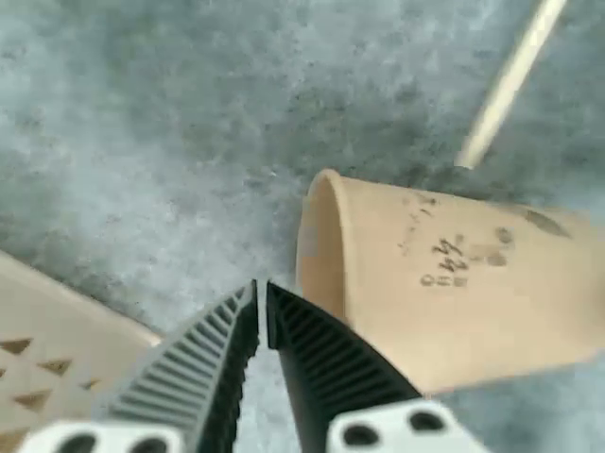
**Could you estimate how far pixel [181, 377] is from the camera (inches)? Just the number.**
3.4

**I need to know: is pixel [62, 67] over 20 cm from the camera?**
Nope.

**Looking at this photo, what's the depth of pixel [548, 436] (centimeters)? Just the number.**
22.4

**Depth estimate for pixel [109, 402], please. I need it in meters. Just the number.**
0.078

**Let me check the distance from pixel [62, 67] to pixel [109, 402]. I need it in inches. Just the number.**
4.2

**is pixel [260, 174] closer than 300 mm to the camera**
Yep.

